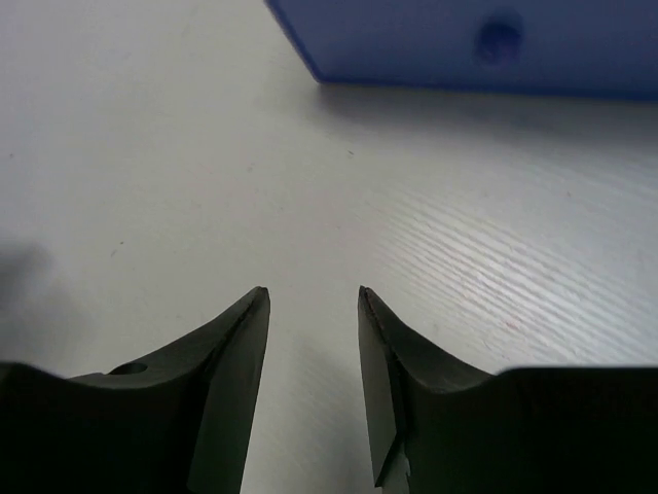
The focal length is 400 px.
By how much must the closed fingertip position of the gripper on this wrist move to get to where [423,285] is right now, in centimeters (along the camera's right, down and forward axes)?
(5.3, 0.0, 5.1)

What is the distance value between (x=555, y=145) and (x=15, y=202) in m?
0.430

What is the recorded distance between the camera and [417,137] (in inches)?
8.82

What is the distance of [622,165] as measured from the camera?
0.180 meters

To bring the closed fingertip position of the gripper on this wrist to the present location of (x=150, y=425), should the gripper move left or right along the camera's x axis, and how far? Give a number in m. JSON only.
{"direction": "left", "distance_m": 0.017}

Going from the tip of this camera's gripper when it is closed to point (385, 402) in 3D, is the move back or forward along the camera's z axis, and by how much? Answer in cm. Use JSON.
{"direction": "back", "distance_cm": 7.1}

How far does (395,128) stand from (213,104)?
145 millimetres

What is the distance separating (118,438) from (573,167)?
20.8cm

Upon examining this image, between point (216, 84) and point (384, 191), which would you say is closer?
point (384, 191)

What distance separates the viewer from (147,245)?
282 millimetres

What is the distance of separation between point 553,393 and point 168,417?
0.161 feet

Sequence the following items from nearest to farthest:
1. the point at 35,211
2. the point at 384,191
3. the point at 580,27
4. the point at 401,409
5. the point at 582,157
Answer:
the point at 401,409, the point at 580,27, the point at 582,157, the point at 384,191, the point at 35,211

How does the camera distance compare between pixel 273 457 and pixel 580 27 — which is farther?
pixel 273 457

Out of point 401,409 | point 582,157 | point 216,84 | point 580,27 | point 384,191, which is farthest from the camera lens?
point 216,84

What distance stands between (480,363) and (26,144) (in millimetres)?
442

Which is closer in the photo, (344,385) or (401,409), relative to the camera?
(401,409)

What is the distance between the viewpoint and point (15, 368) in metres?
0.034

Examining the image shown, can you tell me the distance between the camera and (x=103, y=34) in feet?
1.262

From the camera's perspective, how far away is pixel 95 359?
0.890ft

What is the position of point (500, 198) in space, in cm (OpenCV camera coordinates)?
(8.4, -2.7, 19.7)

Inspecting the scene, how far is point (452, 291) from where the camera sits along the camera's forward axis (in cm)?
19.4

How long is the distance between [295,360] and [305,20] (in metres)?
0.176

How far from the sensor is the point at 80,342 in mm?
281

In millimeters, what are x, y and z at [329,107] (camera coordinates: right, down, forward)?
(0, -92, 253)

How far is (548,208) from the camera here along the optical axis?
187 millimetres

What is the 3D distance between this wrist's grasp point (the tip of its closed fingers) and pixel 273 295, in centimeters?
8.6

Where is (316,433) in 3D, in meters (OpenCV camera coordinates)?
(-0.007, 0.090, 0.200)
